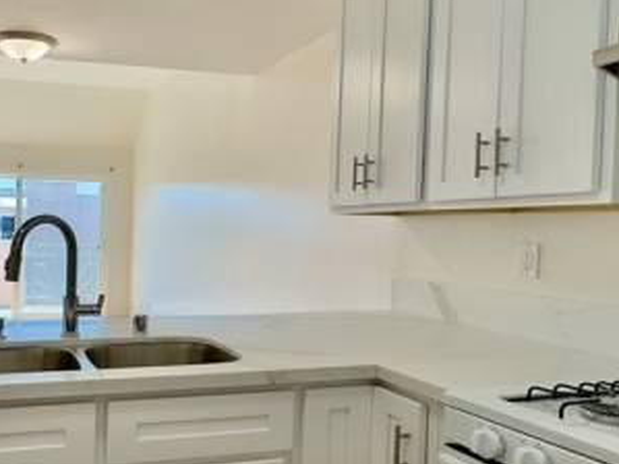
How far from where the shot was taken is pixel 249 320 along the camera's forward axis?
2443 mm

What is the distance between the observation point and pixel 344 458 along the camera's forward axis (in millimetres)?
1835

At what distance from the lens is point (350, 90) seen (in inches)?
97.5

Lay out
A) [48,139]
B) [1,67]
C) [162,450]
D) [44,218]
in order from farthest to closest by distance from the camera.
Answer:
[48,139], [1,67], [44,218], [162,450]

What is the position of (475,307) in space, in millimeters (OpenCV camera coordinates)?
(526, 254, 2416)

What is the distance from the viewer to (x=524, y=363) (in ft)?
6.15

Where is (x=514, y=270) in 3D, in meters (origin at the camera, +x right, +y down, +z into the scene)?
(0.62, 0.12, 2.29)

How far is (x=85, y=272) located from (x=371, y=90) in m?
5.36

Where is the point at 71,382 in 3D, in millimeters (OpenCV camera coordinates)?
(-542, 338, 1458)

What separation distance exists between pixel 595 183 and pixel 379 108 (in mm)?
869

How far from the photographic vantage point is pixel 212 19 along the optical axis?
305cm

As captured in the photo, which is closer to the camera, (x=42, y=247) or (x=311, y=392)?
(x=311, y=392)

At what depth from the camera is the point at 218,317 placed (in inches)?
98.0

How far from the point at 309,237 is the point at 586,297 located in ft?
5.16

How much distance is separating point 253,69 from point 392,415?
2630 millimetres

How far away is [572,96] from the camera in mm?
1641

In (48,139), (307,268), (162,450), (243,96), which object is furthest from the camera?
(48,139)

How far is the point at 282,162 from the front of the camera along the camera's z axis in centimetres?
367

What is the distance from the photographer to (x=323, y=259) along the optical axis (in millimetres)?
3285

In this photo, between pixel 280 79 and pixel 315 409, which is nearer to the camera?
pixel 315 409

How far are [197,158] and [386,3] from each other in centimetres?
298

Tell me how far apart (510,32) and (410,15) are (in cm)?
44
